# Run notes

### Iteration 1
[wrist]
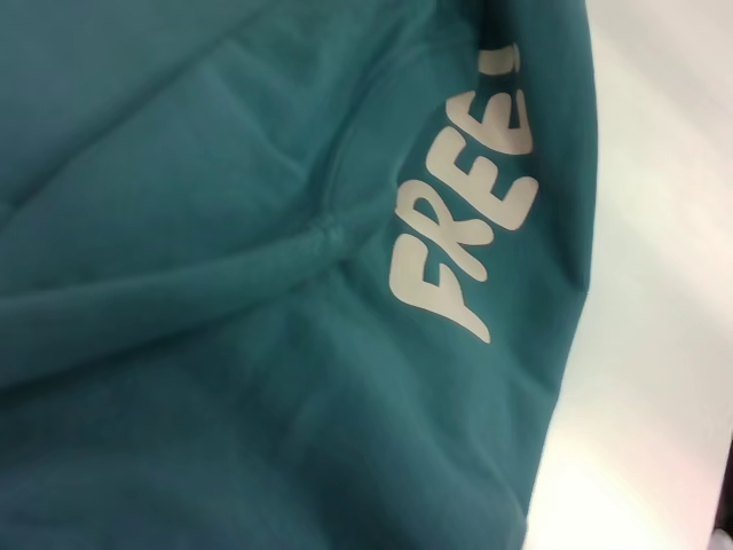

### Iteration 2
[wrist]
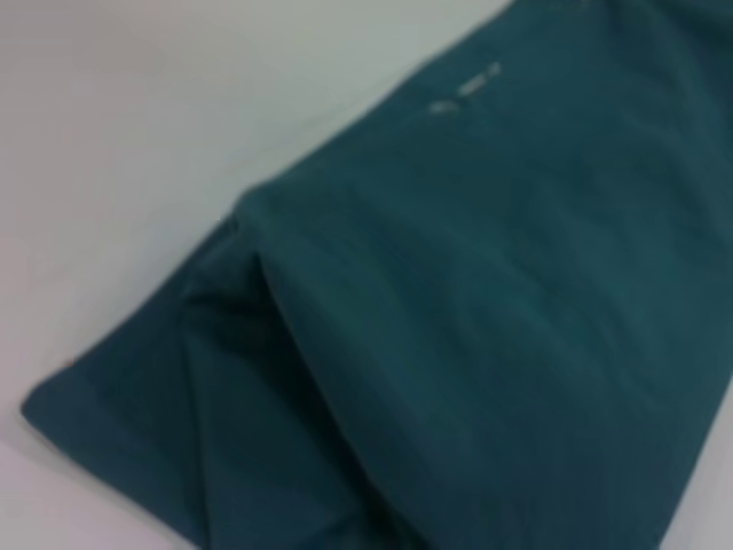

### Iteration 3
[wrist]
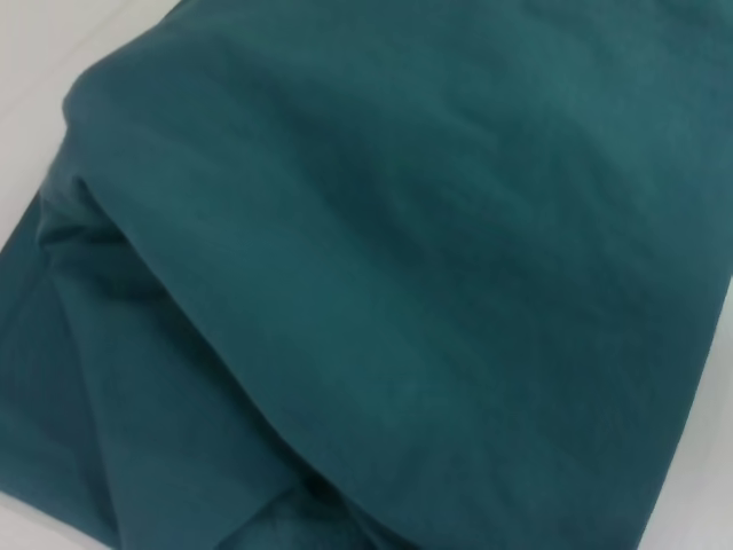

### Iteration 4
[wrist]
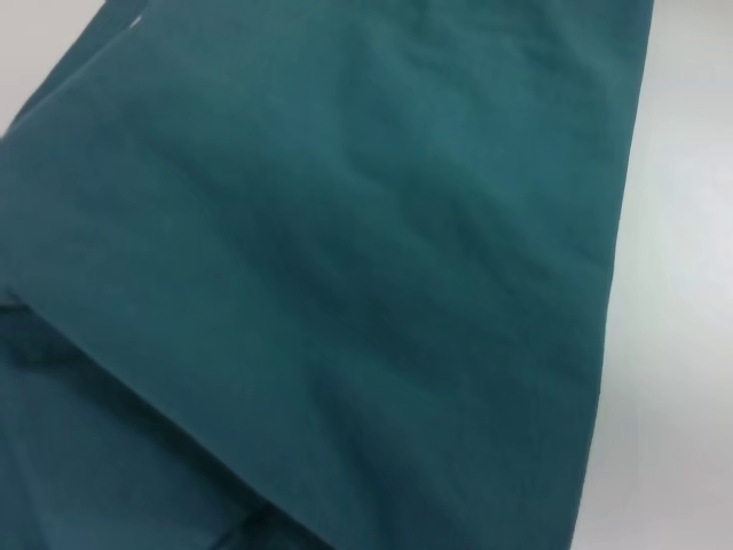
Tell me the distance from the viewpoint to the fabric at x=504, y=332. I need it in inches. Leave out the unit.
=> 9.4
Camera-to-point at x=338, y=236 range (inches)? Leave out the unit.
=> 9.7
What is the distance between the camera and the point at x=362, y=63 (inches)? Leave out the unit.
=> 11.5
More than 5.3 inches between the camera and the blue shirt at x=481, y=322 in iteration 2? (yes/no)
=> Yes.
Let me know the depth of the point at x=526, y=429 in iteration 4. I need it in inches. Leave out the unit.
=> 8.9
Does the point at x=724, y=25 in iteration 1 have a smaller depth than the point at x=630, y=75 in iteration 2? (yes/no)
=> No.
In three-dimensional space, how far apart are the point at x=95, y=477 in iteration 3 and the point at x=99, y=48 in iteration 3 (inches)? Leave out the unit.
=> 7.5
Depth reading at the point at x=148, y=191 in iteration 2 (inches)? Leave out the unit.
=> 14.8
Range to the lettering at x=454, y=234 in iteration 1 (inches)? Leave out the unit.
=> 10.8
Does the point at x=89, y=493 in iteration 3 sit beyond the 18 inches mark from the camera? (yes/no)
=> No.
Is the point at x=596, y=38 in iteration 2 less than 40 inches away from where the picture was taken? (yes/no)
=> Yes.
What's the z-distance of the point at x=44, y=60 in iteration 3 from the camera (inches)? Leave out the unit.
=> 12.1
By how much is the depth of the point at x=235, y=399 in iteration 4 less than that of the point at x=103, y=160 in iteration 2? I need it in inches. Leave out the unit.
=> 6.9
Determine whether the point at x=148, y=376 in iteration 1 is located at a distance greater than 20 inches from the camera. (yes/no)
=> No.
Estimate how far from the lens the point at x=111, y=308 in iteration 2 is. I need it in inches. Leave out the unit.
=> 12.6
